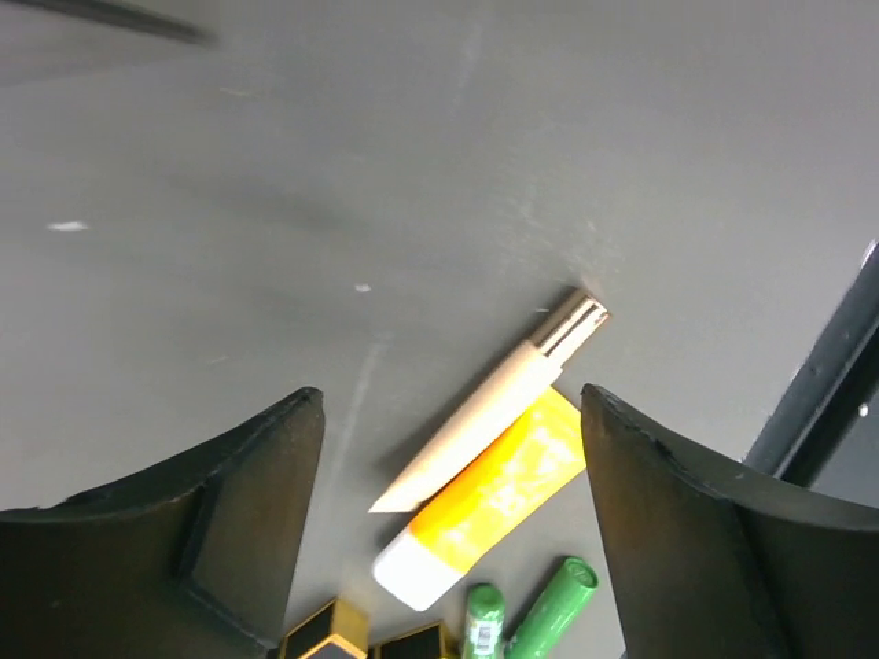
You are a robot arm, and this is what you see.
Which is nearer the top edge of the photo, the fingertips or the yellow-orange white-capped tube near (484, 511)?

the fingertips

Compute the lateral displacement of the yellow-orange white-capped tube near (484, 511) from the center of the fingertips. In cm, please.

right: 1.5

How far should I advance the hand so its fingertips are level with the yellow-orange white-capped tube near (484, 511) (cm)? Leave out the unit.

0.7

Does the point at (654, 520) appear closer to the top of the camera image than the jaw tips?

no

